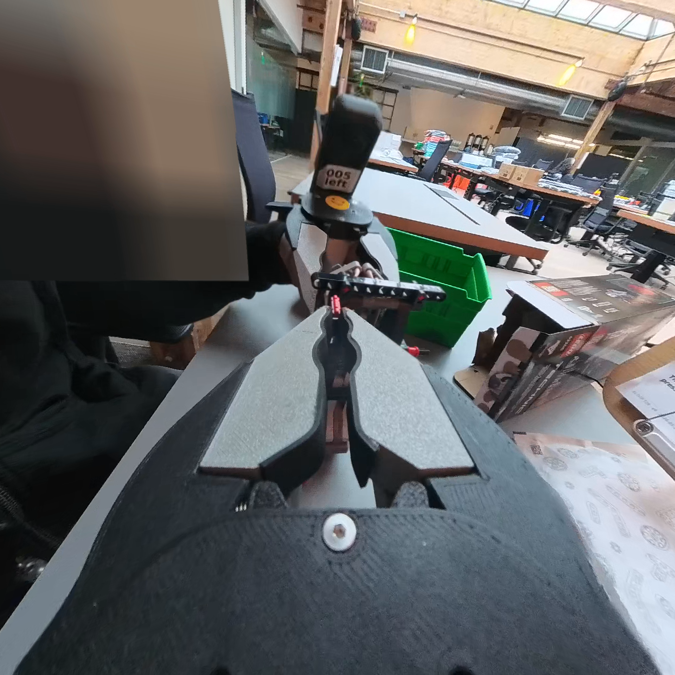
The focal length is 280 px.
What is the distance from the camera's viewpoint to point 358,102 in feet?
0.754

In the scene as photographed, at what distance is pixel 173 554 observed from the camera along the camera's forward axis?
0.047 m

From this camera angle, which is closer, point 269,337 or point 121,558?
point 121,558

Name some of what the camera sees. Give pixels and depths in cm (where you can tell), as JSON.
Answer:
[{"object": "red pin", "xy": [335, 303]}, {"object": "green bin", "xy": [445, 316], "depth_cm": 42.4}]

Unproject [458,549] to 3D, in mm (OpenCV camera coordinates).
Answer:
(20, 36, 48)

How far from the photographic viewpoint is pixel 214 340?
14.63 inches

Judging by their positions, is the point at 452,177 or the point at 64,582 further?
the point at 452,177

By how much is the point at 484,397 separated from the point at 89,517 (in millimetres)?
358

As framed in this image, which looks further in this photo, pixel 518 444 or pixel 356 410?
pixel 518 444

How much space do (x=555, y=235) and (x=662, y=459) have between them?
12.546 ft

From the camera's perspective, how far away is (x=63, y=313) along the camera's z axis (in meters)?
0.301

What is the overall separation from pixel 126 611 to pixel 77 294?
40.4 centimetres

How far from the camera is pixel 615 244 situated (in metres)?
4.519

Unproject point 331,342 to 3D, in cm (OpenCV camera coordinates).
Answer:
(-0.3, 0.3, 13.5)

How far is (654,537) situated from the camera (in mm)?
243

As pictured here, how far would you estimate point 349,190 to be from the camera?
11.79 inches

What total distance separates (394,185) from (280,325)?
125.0cm

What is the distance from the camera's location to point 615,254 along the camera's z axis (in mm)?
4401
